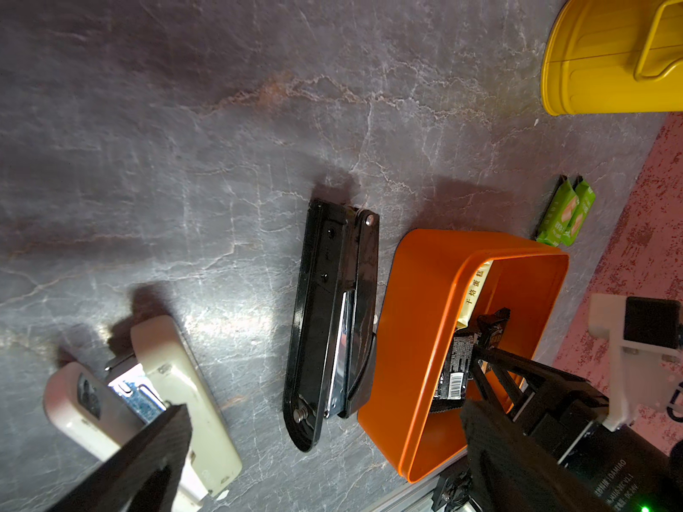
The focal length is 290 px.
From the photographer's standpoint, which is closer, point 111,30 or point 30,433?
point 111,30

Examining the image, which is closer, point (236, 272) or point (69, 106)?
point (69, 106)

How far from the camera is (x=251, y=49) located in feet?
0.41

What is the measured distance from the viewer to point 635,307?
0.704 feet

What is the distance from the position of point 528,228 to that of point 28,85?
0.42 metres

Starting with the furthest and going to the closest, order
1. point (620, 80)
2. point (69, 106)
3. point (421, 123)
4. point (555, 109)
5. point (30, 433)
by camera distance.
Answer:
point (555, 109)
point (620, 80)
point (421, 123)
point (30, 433)
point (69, 106)

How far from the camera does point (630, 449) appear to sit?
201mm

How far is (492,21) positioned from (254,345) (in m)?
0.27

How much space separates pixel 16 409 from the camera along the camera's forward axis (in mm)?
114

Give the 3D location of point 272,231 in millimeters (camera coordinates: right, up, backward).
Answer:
(-39, 13, -158)

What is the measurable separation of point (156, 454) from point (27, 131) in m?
0.11

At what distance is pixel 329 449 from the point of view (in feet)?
0.85

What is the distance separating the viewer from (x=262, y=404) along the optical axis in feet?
0.64

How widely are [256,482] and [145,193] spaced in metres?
0.21

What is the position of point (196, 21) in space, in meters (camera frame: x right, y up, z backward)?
(-0.058, 0.087, -0.110)

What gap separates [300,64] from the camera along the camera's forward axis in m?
0.14

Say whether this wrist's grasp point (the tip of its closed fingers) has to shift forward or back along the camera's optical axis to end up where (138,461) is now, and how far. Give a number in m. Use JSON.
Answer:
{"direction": "back", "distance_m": 0.026}

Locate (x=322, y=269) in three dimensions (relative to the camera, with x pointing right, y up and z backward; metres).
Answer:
(-0.012, -0.008, -0.169)

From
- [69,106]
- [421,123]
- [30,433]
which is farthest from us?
[421,123]

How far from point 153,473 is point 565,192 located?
1.452 feet

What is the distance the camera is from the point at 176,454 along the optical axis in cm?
8.6

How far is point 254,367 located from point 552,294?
295 mm

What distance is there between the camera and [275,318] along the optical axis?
0.18 metres

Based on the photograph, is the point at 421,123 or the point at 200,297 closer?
the point at 200,297

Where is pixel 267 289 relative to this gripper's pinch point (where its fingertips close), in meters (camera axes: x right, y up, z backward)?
(-0.039, 0.032, -0.072)

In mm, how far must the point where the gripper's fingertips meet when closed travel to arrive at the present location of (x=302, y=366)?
95

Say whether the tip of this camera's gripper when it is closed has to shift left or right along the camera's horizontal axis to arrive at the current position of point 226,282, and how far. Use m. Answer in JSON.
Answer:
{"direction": "left", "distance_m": 0.057}
